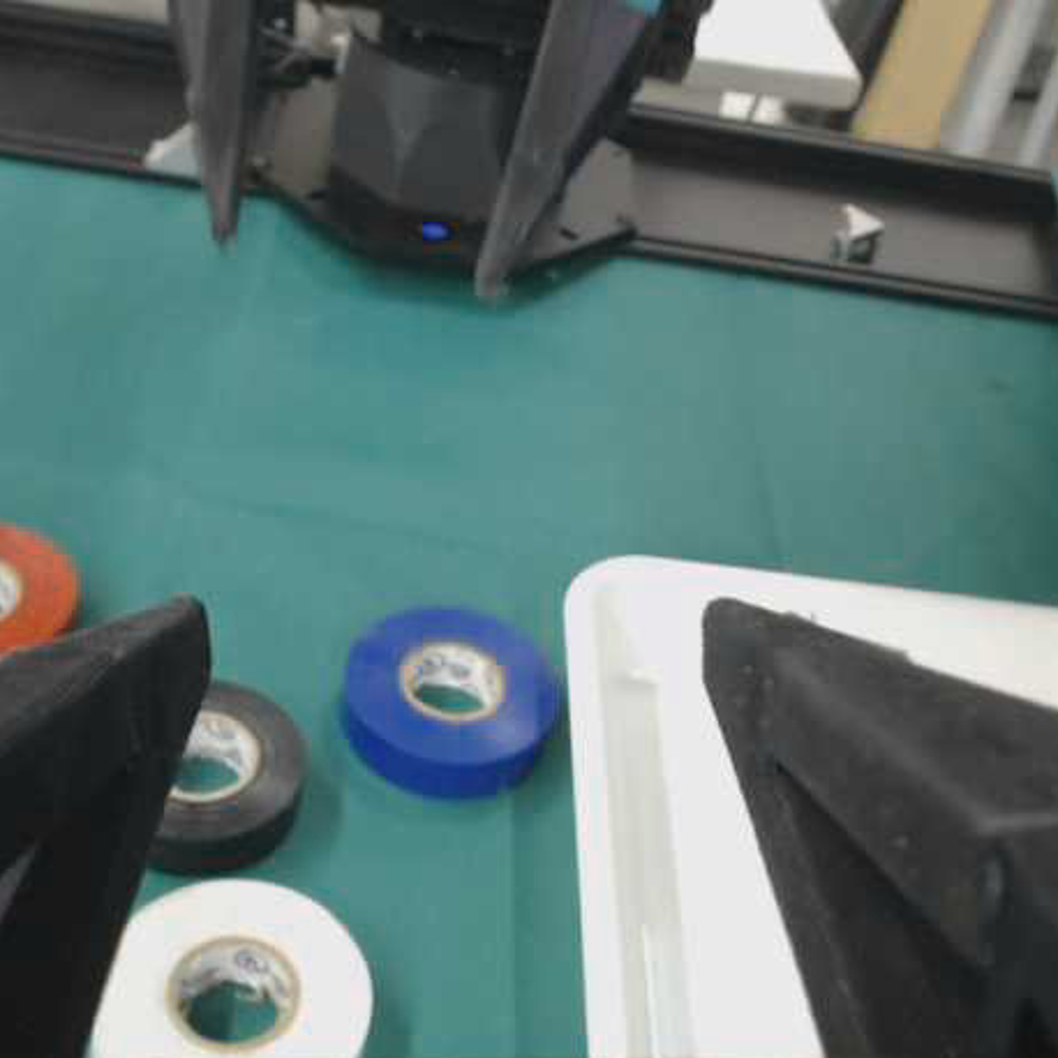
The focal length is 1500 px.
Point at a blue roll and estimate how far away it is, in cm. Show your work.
Position in the image: (446, 691)
Opposite edges: (343, 702), (557, 702)
Size in the image = 557 - 343 = 214 px
Actual size: about 7.1 cm
Depth = focal length * actual size / size in the image = 1500 * 7.1 / 214 = 49.8 cm
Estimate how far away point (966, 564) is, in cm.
62.3
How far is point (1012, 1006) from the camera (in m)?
0.086
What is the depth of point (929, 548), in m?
0.627
